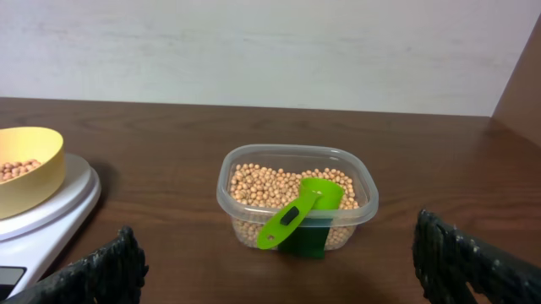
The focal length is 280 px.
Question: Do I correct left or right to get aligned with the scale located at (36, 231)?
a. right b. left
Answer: b.

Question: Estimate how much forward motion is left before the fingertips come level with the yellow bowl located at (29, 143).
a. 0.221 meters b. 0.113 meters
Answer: a.

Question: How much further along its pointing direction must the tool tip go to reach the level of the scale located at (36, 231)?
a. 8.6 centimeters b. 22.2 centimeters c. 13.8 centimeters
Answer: c.

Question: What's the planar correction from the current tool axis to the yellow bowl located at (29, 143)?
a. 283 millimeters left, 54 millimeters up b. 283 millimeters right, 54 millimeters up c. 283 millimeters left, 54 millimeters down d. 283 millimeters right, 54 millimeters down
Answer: c.

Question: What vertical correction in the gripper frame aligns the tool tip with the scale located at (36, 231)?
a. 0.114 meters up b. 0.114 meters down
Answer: b.

